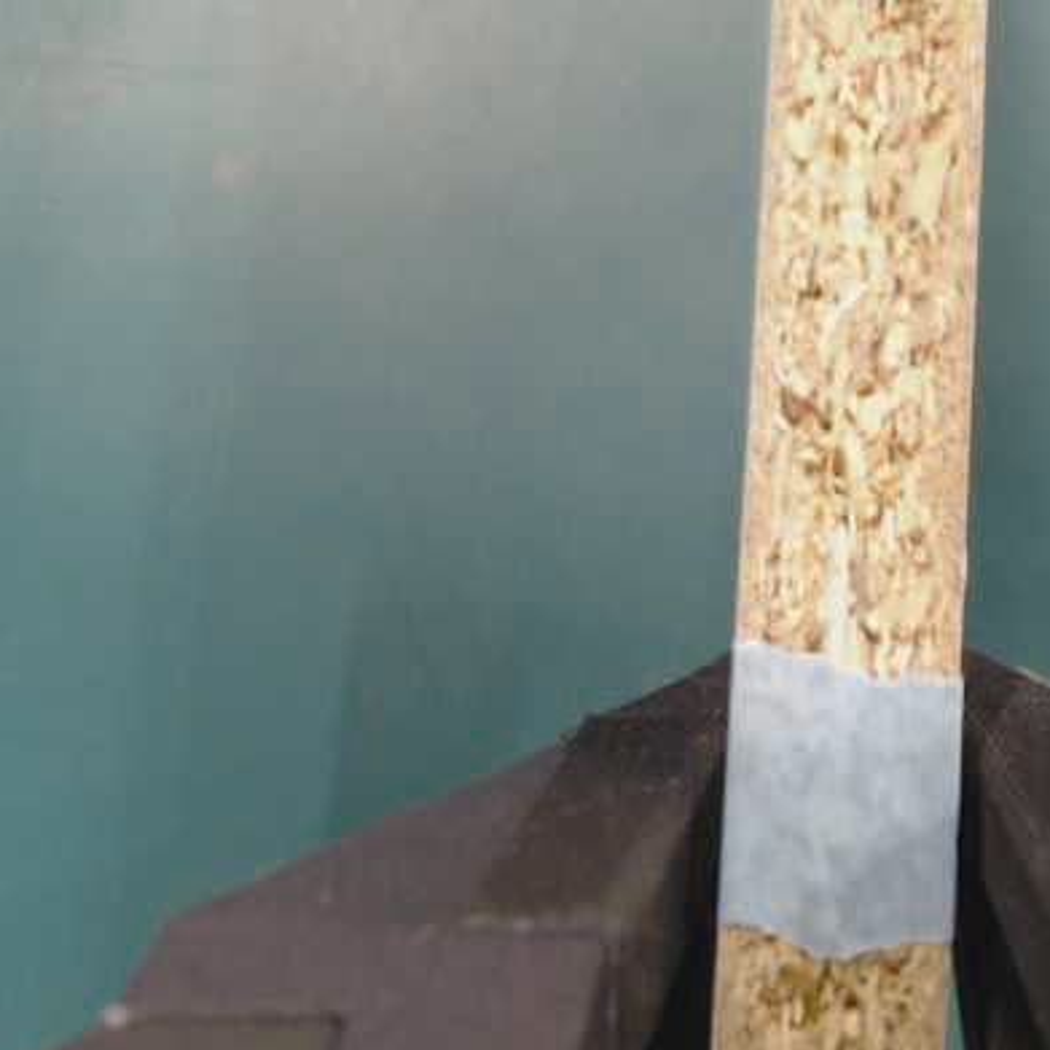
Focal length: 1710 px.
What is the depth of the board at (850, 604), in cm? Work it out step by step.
True size ≈ 1.4 cm
Edge pixels: (737, 600), (962, 609)
Apparent size = √((962 - 737)² + (609 - 600)²) = 225 px
Distance = focal length × true size / apparent size = 1710 × 1.4 / 225 = 10.6 cm
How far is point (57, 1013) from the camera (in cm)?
12.6
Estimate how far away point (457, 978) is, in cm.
7.4
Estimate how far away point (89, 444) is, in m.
0.13
